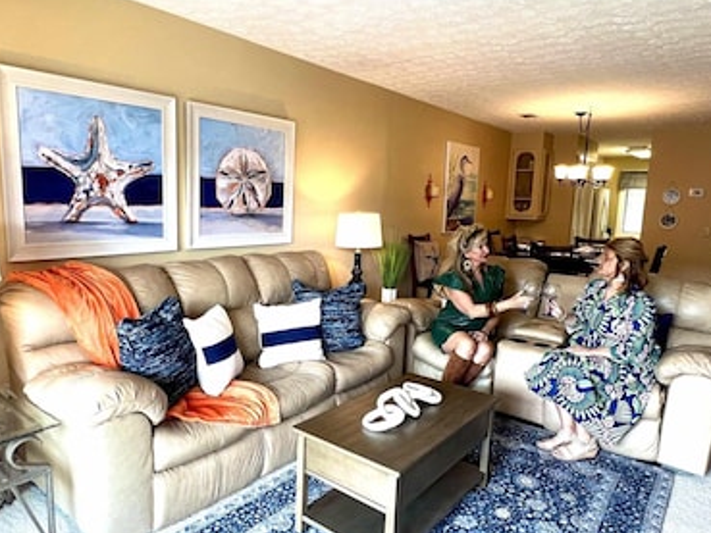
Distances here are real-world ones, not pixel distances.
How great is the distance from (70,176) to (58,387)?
4.11 feet

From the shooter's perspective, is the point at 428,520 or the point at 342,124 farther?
the point at 342,124

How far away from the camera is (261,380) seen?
2.76 meters

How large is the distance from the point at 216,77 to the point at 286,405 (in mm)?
2168

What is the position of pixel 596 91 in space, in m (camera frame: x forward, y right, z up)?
(4.82, 2.16, 1.58)

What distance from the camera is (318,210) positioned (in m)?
4.40

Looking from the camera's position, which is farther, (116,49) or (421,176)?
(421,176)

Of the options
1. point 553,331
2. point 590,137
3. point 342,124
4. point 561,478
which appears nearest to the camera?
point 561,478

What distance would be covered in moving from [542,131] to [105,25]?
6132 mm

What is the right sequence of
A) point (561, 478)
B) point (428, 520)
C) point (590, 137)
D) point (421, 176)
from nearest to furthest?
1. point (428, 520)
2. point (561, 478)
3. point (421, 176)
4. point (590, 137)

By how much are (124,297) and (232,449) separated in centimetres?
91

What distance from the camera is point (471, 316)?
3357 millimetres

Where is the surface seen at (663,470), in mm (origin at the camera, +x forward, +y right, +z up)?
(2807, 1621, -1082)

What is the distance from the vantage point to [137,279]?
2693 mm

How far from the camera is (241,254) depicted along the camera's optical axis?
3.60 meters

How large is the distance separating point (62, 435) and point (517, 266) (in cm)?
317

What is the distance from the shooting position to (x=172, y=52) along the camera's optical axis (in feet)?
10.3

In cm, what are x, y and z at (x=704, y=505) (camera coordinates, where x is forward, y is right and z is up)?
(251, 164, -113)

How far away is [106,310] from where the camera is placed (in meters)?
2.41

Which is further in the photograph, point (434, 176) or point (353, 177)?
point (434, 176)

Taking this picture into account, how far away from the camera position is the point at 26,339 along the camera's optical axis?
225 centimetres

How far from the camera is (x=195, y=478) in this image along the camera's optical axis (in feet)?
7.25

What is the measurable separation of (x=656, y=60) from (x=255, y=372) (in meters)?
3.52
